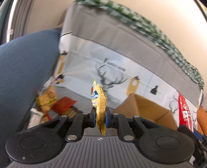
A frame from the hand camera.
**Tell me the distance from the viewpoint to the open cardboard box at pixel (143, 110). Answer in a sentence.**
Seen from the camera, the open cardboard box at pixel (143, 110) lies at a depth of 40.2 centimeters.

**how far away is the yellow snack packet at pixel (99, 100) from the camera in this shot
Answer in a sentence.**
The distance between the camera and the yellow snack packet at pixel (99, 100) comes out to 13.9 centimeters.

**The dark blue cushion at pixel (26, 64) further away than the point at (160, 42)?**
Nope

**What's the camera's distance to the point at (113, 39)? Answer in a sentence.**
The range from the camera to the point at (113, 39) is 45.7 centimeters.

